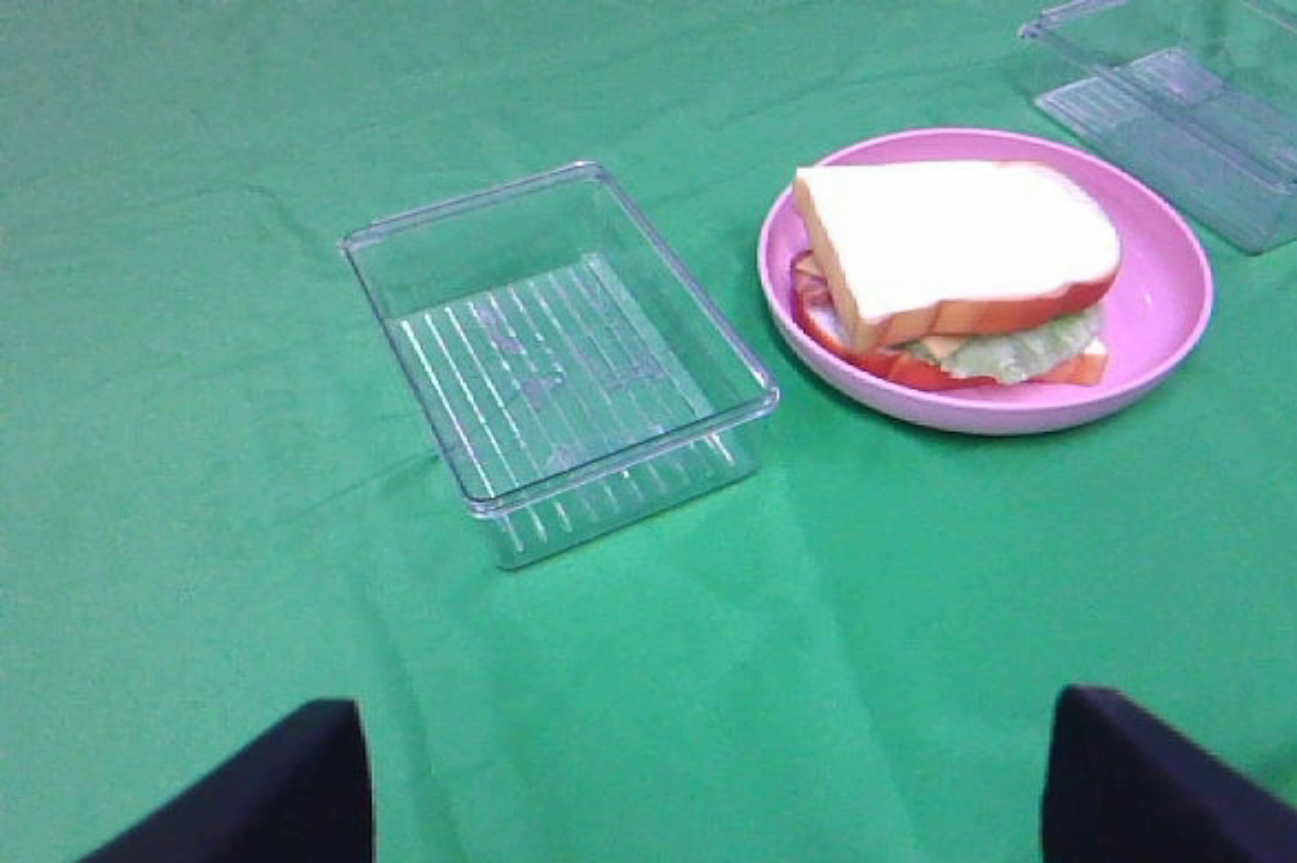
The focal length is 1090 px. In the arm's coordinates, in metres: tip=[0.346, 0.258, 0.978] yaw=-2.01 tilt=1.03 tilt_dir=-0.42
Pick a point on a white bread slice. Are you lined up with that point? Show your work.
White bread slice: pixel (961, 244)
Spot straight below the gripper: below the picture
Gap right in the picture ≈ 0.114 m
Gap up in the picture ≈ 0.333 m
Picture right, in the arm's axes = (cos(yaw), sin(yaw)) = (cos(-2.01), sin(-2.01)) = (-0.425, -0.905)
Picture up, in the arm's axes = (-sin(yaw), cos(yaw)) = (0.905, -0.425)
Move = gap right × picture right + gap up × picture up = 0.114 × (-0.425, -0.905) + 0.333 × (0.905, -0.425) = (0.253, -0.245) m
New position = tip + move = (0.346, 0.258) + (0.253, -0.245) = (0.599, 0.013) m
Distance to move = √(0.253² + (-0.245)²) = 0.352 m
Lined up (within 0.02 m)? 0.352 ≥ 0.02, so no
